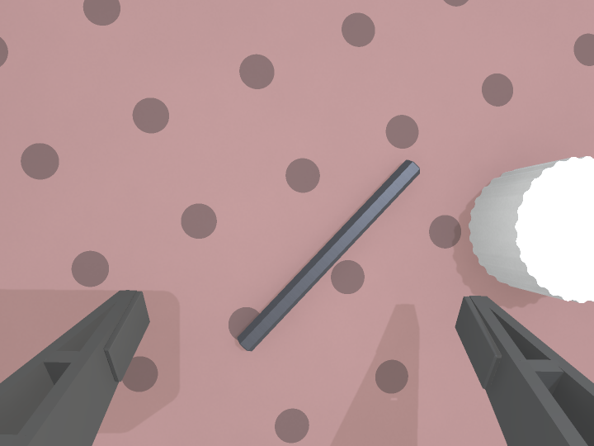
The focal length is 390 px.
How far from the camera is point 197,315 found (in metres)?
0.127

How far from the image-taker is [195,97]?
0.415ft

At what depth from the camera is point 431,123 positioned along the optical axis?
0.133 meters

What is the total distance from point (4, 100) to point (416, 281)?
0.476 feet

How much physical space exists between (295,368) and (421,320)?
0.046 meters

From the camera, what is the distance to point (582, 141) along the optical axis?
13.8cm

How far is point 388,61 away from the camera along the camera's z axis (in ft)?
0.433

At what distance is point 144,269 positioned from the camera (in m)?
0.125

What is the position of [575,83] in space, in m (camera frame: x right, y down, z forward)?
(0.099, -0.049, 0.138)

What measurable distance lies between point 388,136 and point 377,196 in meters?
0.022

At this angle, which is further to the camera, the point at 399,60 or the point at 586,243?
the point at 399,60

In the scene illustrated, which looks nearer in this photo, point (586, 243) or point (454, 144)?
point (586, 243)

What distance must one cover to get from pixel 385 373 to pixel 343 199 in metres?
0.061

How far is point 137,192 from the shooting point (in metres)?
0.125

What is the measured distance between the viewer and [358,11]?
0.430ft

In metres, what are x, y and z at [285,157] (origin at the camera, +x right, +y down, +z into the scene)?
(-0.004, -0.022, 0.129)
